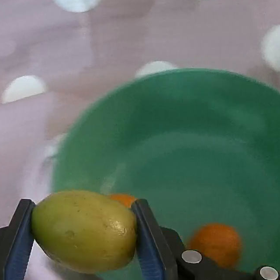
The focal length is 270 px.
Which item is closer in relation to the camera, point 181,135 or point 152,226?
point 152,226

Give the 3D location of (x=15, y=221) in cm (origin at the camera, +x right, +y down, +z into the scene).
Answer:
(-4.6, 3.1, 9.1)

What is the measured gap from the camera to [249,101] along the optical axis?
241 millimetres

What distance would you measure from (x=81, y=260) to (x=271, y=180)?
0.647 feet

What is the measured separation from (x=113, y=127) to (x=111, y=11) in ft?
0.694

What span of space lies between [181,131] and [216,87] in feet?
0.193

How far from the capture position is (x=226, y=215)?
22.3cm

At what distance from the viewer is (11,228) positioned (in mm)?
86

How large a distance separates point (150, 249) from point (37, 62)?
367mm

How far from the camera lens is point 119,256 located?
9.7cm

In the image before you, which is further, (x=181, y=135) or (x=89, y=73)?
(x=89, y=73)

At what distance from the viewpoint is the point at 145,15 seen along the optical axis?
37.9cm

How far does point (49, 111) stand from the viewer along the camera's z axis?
12.27 inches

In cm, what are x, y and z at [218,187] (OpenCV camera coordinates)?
(7.5, 4.4, 24.4)

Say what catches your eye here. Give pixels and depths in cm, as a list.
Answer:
- pink dotted blanket (129,21): 37.8 cm
- yellow-green fruit (85,232): 9.5 cm

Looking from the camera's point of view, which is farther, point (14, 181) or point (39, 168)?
point (14, 181)

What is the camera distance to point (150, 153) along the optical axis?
0.894 ft

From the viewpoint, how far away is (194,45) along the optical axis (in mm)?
388
